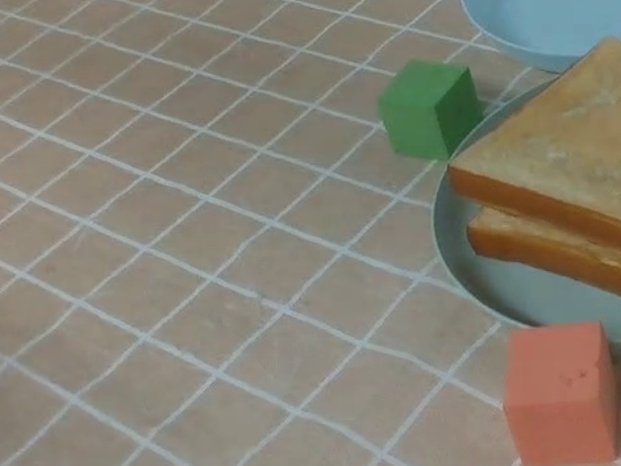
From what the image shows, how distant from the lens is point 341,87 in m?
0.660

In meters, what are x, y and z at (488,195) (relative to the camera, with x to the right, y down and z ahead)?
(0.073, -0.015, 0.491)

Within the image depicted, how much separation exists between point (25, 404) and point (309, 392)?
0.131 meters

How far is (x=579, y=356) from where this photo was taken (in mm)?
415

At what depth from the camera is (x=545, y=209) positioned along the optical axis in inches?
18.50

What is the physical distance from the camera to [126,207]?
2.100ft

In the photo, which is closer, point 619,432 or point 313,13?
point 619,432

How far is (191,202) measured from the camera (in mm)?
624

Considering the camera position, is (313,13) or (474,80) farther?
(313,13)

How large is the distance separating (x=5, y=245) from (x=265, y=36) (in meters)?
0.194

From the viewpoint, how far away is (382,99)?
1.906 ft

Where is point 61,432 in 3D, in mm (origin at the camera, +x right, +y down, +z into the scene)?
(-100, 82, 530)

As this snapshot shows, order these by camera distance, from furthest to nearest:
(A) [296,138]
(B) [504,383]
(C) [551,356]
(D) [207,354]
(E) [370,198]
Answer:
(A) [296,138] → (E) [370,198] → (D) [207,354] → (B) [504,383] → (C) [551,356]

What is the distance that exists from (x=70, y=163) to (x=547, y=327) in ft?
1.047

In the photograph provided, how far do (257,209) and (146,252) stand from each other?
0.056m

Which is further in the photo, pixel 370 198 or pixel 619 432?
pixel 370 198

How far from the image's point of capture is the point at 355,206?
0.578 meters

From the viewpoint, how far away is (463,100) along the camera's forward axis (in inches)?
22.80

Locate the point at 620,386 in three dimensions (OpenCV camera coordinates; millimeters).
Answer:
(116, 59, 442)

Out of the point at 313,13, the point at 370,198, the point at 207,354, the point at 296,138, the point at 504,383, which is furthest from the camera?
the point at 313,13

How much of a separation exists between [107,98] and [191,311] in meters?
0.217

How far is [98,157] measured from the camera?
68.6 centimetres

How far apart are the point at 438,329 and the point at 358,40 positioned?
251 mm
